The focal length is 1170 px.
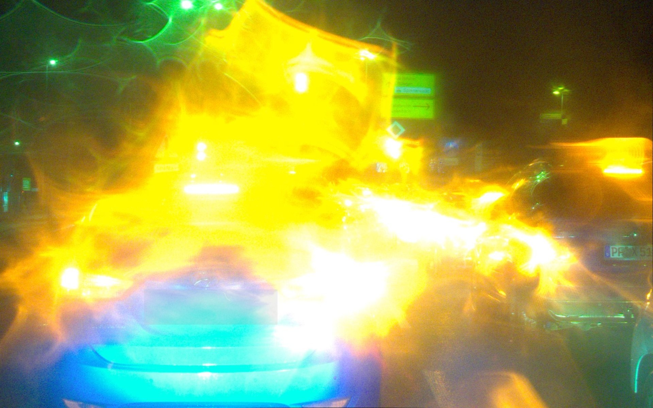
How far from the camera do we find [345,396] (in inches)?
222

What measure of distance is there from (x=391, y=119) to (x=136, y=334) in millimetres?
44632

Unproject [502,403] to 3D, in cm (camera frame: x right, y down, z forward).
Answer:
(125, 142, 820)

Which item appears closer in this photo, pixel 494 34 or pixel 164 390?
pixel 164 390

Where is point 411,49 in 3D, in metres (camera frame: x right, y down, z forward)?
(3.71, -6.36, 49.69)

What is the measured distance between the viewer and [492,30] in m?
49.2

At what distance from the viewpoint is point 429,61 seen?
163 ft

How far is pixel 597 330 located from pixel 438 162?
36.5 m

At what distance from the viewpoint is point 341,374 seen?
5.63m

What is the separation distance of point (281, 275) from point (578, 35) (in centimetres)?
4352

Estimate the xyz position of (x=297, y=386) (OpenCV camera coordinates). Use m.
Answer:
(-0.13, 0.88, 5.57)

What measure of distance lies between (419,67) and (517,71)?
4154 mm

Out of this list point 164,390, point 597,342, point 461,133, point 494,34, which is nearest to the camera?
point 164,390

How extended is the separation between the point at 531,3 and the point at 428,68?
5.09 meters

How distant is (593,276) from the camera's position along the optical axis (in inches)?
384

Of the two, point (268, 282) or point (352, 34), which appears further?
point (352, 34)

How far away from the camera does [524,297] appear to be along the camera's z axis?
32.1 ft

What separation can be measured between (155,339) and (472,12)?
4507 centimetres

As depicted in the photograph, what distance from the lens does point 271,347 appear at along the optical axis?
18.4ft

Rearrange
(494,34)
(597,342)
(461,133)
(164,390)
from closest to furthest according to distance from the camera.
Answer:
(164,390) → (597,342) → (461,133) → (494,34)

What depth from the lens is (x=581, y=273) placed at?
9741mm

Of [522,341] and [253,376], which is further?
[522,341]

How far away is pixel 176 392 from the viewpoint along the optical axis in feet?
18.2
